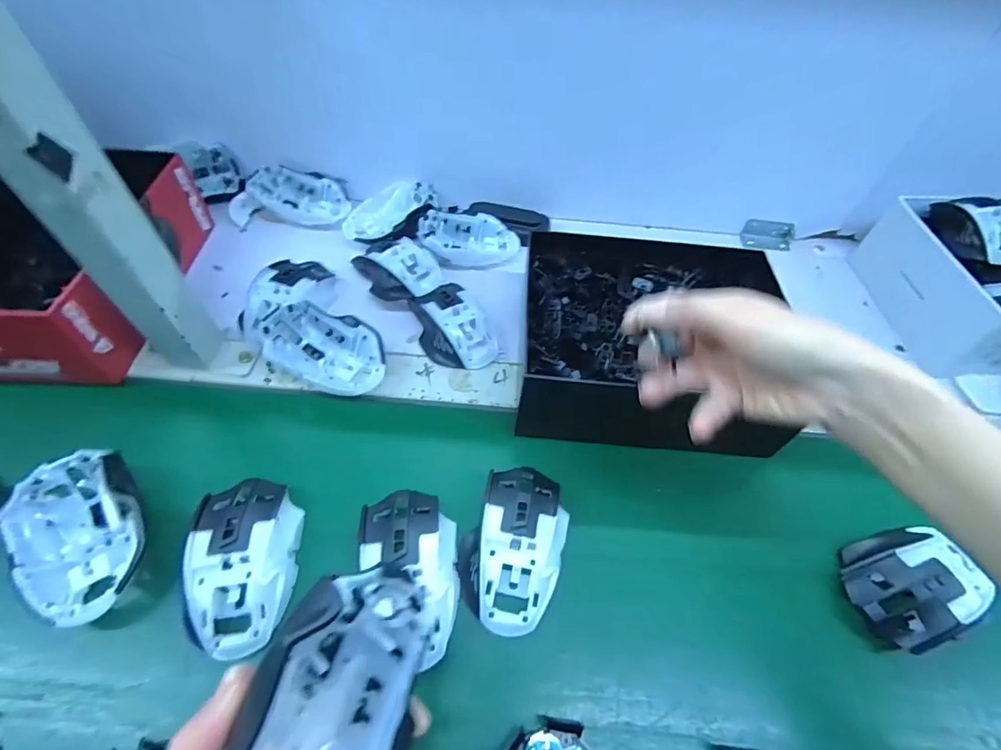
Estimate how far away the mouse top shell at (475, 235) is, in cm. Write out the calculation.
Endpoints: (416, 235), (520, 244)
Actual span ≈ 11.9 cm
Apparent span = √((520 - 416)² + (244 - 235)²) = 104 px
Focal length ≈ 460 px
Distance from the camera = focal length · actual span / apparent span = 460 · 11.9 / 104 = 52.6 cm
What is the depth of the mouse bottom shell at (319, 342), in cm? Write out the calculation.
Endpoints: (256, 326), (385, 370)
Actual span ≈ 12.4 cm
Apparent span = √((385 - 256)² + (370 - 326)²) = 136 px
Distance from the camera = focal length · actual span / apparent span = 460 · 12.4 / 136 = 41.9 cm
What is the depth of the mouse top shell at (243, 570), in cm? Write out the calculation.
Endpoints: (251, 478), (227, 662)
Actual span ≈ 12.5 cm
Apparent span = √((251 - 227)² + (662 - 478)²) = 186 px
Distance from the camera = focal length · actual span / apparent span = 460 · 12.5 / 186 = 30.9 cm
